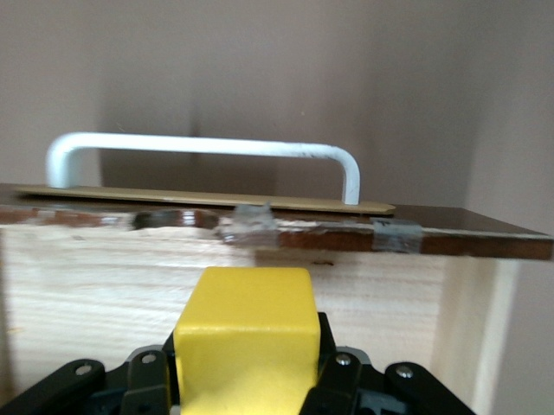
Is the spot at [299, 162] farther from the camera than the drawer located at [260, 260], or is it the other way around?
spot at [299, 162]
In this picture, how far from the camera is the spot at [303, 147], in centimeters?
17
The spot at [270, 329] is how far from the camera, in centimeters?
11
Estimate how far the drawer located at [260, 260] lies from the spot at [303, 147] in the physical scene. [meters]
0.08
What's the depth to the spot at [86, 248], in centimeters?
22
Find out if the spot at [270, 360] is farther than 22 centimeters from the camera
No.
